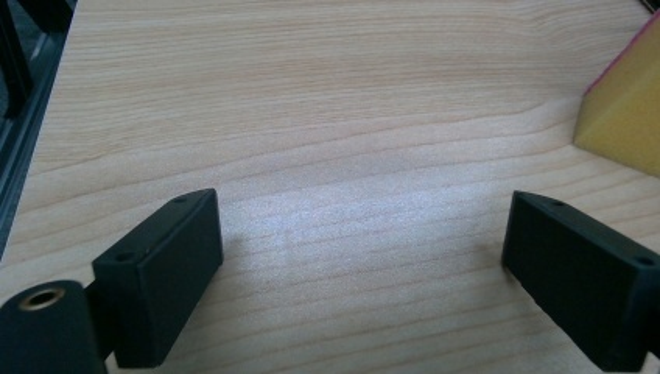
> Need to know if the yellow sponge at column 621, row 117 is further from the camera than point column 642, row 357. Return a boolean.
true
> Measured from the camera, is point column 430, row 318 farther than point column 167, row 142? Return a boolean.
false
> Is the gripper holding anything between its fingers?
No, there is nothing between the gripper's fingers.
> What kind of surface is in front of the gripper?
A light wood-grain tabletop
> Is point column 83, row 253 nearer than 200 millimeters to the camera or not? Return a boolean.
true
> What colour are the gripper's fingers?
The gripper's fingers are black.
